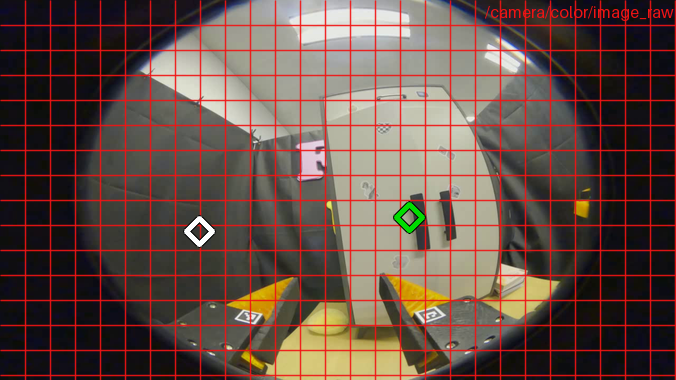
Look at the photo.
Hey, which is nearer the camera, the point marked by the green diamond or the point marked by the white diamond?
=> the point marked by the green diamond
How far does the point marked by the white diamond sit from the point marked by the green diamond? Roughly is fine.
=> 96 cm
